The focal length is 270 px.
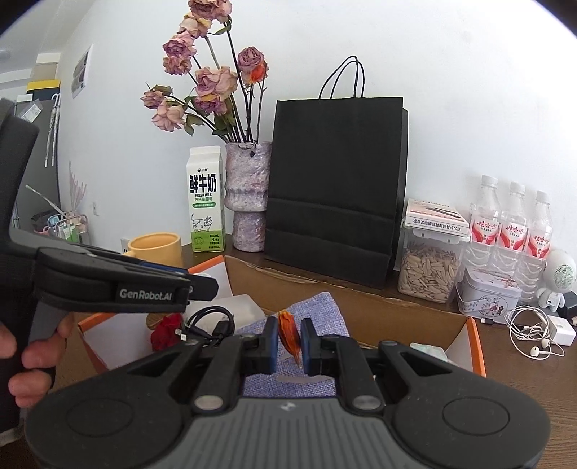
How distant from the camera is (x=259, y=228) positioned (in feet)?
1.913

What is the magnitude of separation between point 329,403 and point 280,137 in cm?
50.1

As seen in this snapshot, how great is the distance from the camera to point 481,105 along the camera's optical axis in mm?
347

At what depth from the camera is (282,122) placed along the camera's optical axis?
46.7 cm

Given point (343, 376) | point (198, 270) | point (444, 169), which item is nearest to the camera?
point (343, 376)

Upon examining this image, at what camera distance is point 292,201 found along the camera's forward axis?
1.655ft

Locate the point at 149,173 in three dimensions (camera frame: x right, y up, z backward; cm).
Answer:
(-54.0, 33.7, -90.1)

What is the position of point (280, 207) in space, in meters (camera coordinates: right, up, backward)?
(-0.017, 0.104, -0.520)

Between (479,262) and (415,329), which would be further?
(479,262)

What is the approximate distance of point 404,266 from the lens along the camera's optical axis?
0.420m

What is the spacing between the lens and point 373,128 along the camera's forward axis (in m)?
0.382

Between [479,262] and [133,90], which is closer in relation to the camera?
[479,262]

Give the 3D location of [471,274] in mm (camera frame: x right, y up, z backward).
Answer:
(299, -22, -368)

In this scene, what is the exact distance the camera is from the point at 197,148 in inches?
21.07

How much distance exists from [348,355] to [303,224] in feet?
1.421

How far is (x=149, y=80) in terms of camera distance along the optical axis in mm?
777

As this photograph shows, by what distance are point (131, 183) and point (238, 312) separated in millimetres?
1026

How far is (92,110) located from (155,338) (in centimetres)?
167.7

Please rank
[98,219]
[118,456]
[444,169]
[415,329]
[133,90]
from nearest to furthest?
[118,456] < [415,329] < [444,169] < [133,90] < [98,219]

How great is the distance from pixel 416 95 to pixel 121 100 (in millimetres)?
1226

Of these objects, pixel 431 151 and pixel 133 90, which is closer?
pixel 431 151

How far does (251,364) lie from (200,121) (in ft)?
1.875

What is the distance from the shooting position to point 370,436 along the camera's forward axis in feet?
0.141
